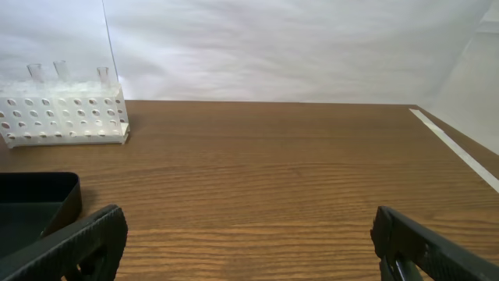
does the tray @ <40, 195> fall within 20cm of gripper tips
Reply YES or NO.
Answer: NO.
